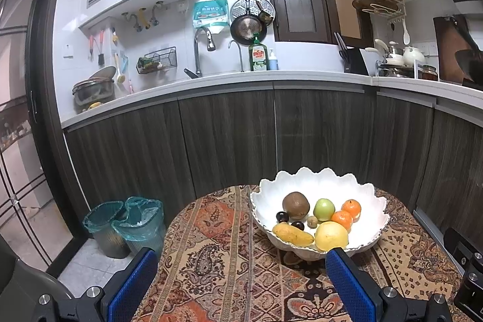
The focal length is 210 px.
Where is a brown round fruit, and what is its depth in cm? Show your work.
Location: (296, 205)
Edge pixels: (287, 213), (305, 197)
Size in pixels = √((305 − 287)² + (213 − 197)²) = 24 px
True size ≈ 5.0 cm
Depth = focal length × true size ÷ size in pixels = 210 × 5.0 ÷ 24 = 43.8 cm
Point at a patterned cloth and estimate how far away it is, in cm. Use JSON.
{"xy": [233, 315], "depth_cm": 25.2}
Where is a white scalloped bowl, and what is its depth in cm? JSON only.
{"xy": [324, 184], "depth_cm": 48.1}
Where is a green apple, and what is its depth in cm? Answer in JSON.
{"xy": [324, 208], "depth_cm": 38.8}
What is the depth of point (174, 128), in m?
0.839
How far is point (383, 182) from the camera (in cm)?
68.4
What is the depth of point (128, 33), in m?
1.016
